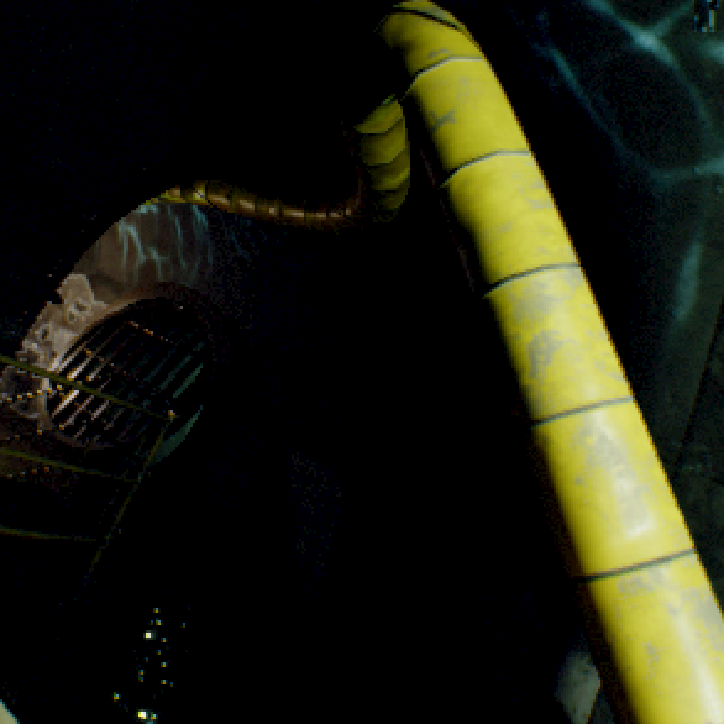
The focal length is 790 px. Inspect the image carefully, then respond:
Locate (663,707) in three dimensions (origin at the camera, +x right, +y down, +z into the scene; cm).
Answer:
(85, 94, 256)

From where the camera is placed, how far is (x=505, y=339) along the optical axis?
2.87 meters

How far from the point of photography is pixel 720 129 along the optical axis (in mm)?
3157

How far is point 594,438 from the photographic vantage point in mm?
2704

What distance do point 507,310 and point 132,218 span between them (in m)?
10.3

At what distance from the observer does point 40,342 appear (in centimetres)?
1291

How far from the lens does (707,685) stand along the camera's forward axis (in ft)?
8.37

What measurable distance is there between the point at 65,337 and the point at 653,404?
1087 cm

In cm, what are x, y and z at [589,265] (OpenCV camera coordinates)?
(116, -54, 413)

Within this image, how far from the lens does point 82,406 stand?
11.0 meters

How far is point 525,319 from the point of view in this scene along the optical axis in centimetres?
281

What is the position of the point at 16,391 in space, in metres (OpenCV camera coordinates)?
(-5.63, 0.37, 12.82)

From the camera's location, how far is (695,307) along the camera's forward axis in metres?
3.55

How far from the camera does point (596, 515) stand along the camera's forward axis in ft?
8.76
